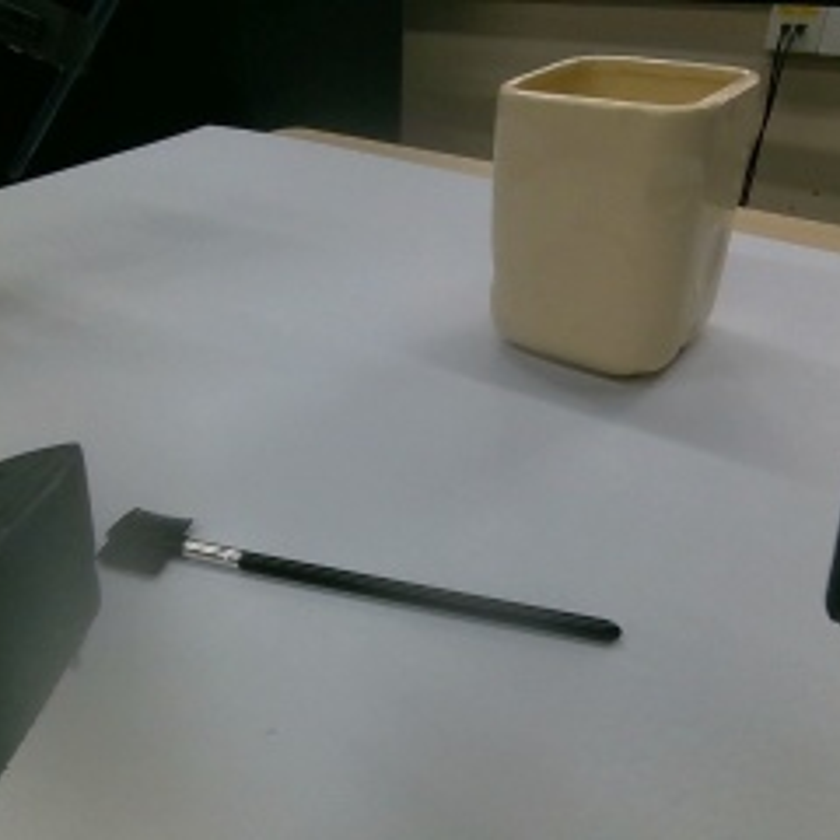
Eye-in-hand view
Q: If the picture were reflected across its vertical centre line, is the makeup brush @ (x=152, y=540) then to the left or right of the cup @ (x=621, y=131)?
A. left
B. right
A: B
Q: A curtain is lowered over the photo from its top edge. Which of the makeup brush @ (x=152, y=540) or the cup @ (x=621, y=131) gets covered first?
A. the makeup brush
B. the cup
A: B
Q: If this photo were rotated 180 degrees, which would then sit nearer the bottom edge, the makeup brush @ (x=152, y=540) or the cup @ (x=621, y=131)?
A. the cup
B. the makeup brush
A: A
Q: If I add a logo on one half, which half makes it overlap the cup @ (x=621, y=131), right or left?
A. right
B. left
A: A
